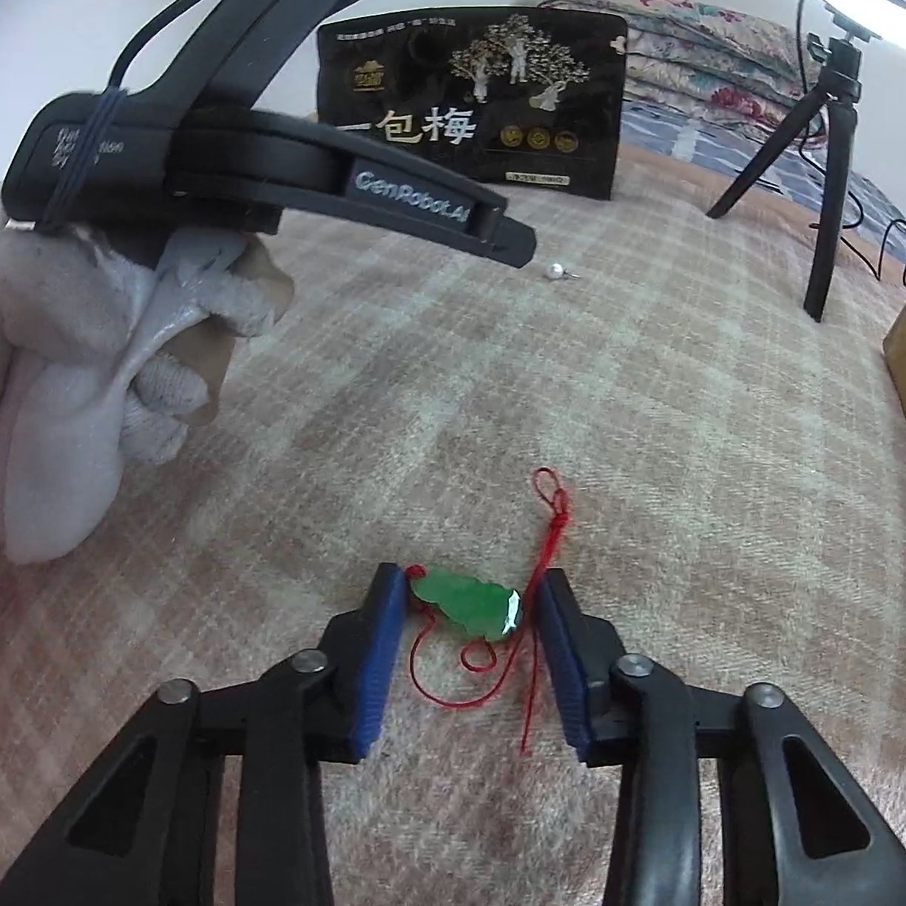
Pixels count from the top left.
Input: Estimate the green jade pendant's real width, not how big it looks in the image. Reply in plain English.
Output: Best guess: 1.3 cm.
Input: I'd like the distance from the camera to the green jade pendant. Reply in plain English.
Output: 11.0 cm, roughly.
